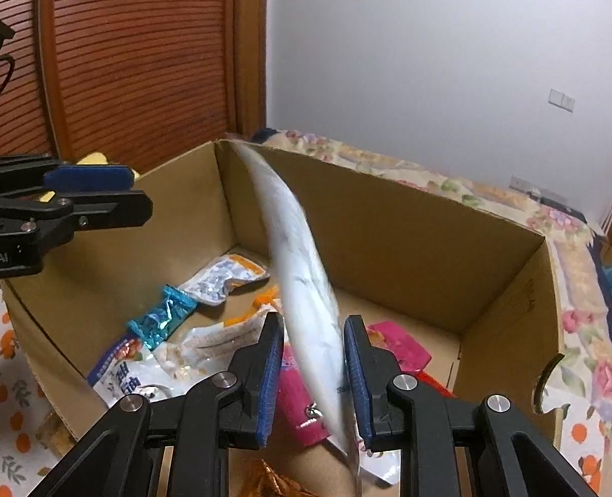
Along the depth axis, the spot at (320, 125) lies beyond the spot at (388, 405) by 1.99 m.
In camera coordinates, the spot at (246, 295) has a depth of 0.29 m.
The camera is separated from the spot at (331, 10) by 1.51 m.
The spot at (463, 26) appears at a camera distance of 1.23 m.
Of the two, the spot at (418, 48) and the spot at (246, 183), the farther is the spot at (418, 48).
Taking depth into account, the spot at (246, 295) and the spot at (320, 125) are 1.99 m apart.
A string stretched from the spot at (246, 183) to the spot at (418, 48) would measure 1.73 m.
